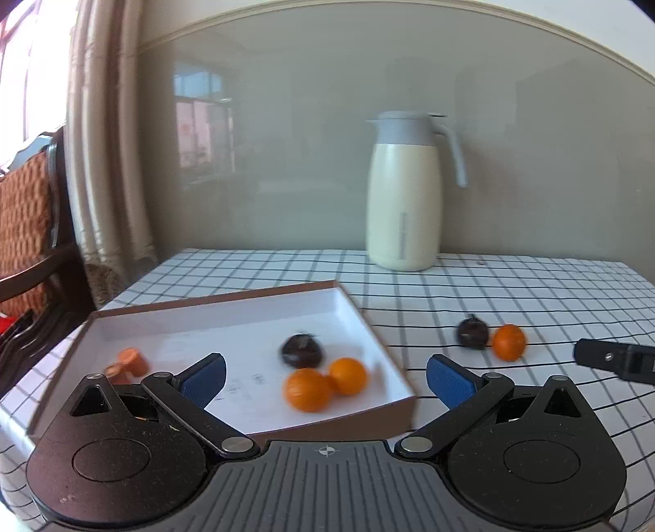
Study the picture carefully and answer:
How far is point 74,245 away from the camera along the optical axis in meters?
0.572

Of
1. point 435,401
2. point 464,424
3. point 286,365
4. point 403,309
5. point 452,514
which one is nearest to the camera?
point 452,514

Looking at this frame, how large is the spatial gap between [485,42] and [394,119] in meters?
0.319

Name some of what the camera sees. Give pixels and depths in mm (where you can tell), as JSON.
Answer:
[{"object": "dark round fruit", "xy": [472, 334], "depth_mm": 312}, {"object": "shallow brown cardboard tray", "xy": [364, 315]}, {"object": "round orange fruit", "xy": [509, 342], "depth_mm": 281}, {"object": "cream thermos jug", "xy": [404, 197], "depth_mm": 466}]

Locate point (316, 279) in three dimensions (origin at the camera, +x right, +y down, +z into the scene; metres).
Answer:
(-0.019, -0.005, 0.504)

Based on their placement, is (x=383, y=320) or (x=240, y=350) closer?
(x=240, y=350)

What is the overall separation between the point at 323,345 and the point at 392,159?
12.21 inches

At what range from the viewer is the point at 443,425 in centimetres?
6.7

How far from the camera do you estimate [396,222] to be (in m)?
0.484

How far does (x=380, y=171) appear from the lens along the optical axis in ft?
1.555

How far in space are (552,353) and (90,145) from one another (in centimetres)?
89.3

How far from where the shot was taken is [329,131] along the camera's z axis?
551 millimetres

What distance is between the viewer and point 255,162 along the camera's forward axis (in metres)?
0.594

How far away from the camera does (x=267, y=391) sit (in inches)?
10.70

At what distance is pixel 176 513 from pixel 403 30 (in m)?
0.699

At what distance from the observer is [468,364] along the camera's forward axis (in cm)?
29.6

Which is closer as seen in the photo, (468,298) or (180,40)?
(468,298)

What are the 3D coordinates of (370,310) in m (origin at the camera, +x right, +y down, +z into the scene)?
(0.057, 0.038, 0.411)
